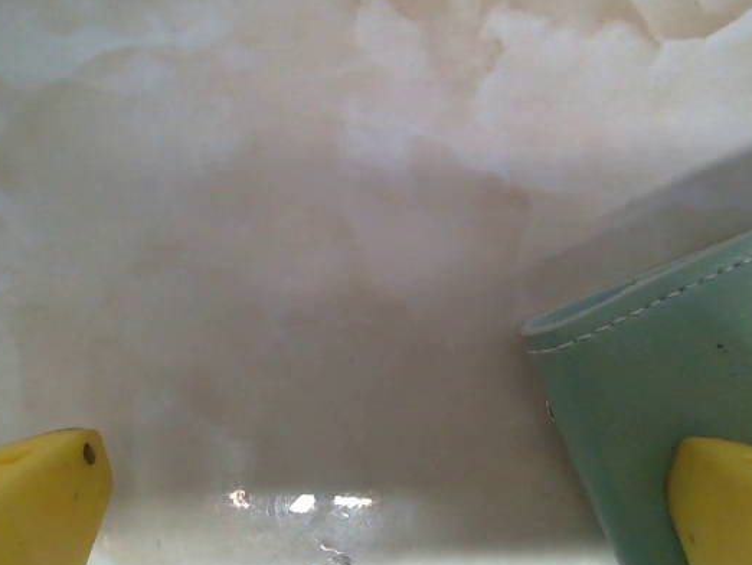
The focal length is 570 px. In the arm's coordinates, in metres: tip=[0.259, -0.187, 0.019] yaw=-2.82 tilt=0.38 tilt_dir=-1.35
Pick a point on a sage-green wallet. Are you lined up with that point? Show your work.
Sage-green wallet: at (729, 343)
Going straight down, the gripper lands at: (388, 440)
Offset right in the image ≈ 0.052 m
Offset up in the image ≈ 0.021 m
Image right, in the arm's axes = (cos(yaw), sin(yaw)) = (cos(-2.82), sin(-2.82)) = (-0.949, -0.316)
Image up, in the arm's axes = (-sin(yaw), cos(yaw)) = (0.316, -0.949)
Move = offset right × image right + offset up × image up = 0.052 × (-0.949, -0.316) + 0.021 × (0.316, -0.949) = (-0.043, -0.036) m
New position = tip + move = (0.259, -0.187) + (-0.043, -0.036) = (0.216, -0.223) m
Distance to move = √((-0.043)² + (-0.036)²) = 0.056 m
Lined up (within 0.02 m)? 0.056 ≥ 0.02, so no
